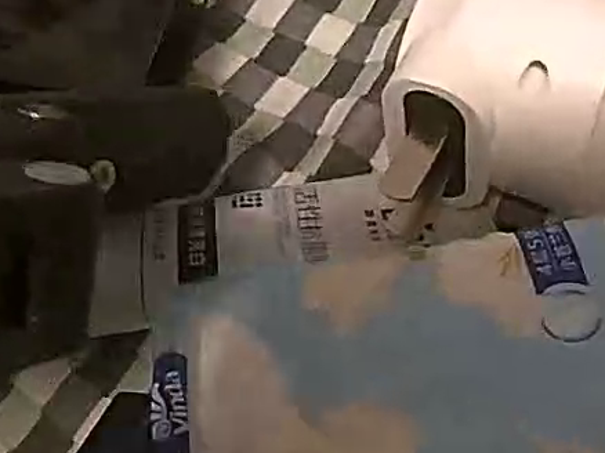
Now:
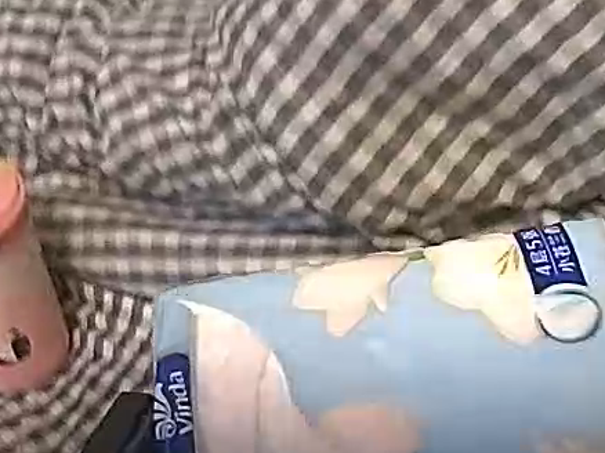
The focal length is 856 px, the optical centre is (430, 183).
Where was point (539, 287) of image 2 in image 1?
moved
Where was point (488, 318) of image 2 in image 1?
moved
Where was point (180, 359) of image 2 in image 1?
moved
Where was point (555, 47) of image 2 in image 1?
out of view
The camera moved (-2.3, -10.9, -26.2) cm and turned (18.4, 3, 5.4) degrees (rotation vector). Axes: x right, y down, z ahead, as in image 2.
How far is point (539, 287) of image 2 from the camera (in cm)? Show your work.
In image 1: it moved, so can't triangulate
Estimated depth ≈ 12.1 cm
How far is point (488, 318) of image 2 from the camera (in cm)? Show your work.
In image 1: it moved, so can't triangulate
Estimated depth ≈ 11.8 cm
